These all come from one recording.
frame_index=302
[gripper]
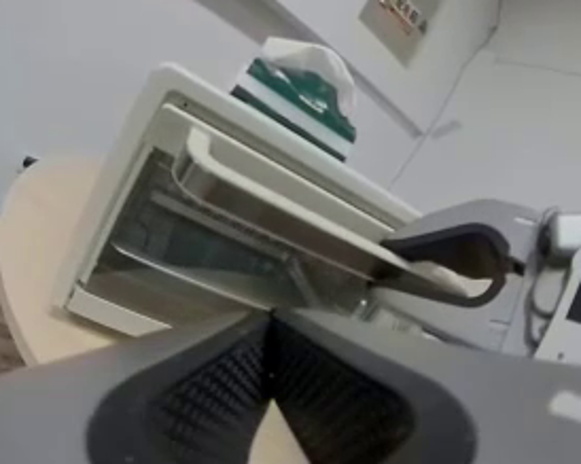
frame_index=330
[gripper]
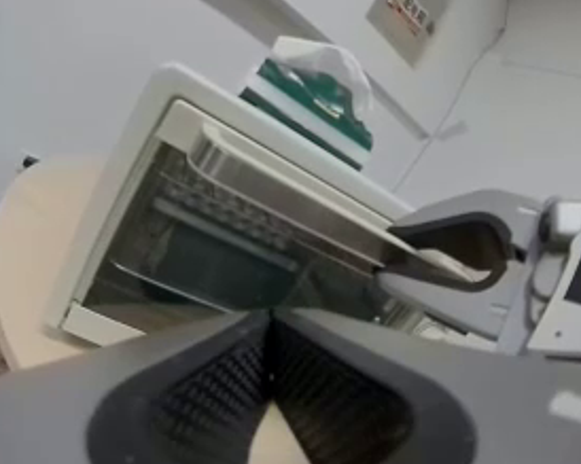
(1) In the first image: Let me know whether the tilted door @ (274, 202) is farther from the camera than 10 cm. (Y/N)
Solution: Y
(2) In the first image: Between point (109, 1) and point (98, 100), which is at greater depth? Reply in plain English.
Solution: Point (98, 100).
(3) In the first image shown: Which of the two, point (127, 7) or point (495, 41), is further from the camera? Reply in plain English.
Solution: Point (495, 41) is further.
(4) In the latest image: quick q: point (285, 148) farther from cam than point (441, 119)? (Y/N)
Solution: N
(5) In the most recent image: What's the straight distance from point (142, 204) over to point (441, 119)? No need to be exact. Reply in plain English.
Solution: Just about 194 cm.
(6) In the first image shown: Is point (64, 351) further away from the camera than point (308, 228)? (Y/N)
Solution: Y
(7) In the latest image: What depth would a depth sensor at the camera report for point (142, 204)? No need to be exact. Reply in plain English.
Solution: Point (142, 204) sits about 24 cm away.
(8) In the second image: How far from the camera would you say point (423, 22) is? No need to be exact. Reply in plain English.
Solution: Looks like 136 cm.
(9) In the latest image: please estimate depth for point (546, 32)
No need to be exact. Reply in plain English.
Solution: Around 139 cm.
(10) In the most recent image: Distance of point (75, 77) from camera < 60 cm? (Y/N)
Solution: N
